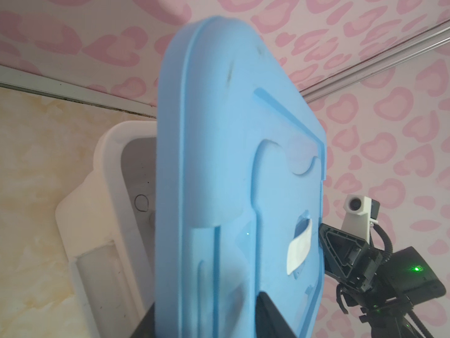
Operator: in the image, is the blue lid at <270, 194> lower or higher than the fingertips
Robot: higher
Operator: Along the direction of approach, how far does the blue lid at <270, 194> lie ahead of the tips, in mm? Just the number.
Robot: 41
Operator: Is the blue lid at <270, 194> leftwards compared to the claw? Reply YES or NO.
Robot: NO
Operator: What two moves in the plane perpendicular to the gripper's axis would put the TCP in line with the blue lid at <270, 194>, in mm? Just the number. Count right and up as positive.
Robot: [34, 31]
